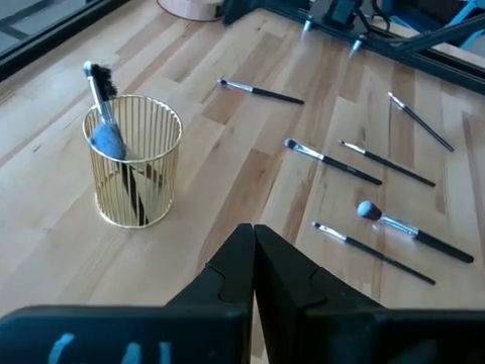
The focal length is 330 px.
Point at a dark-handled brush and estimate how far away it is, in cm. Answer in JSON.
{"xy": [370, 211], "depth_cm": 38.9}
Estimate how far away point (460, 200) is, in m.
0.447
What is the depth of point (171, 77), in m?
0.486
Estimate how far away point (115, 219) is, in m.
0.323
